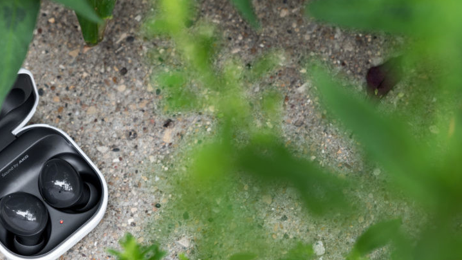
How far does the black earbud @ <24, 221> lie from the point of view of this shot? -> 30.9 cm
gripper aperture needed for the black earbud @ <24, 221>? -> 1.8 cm
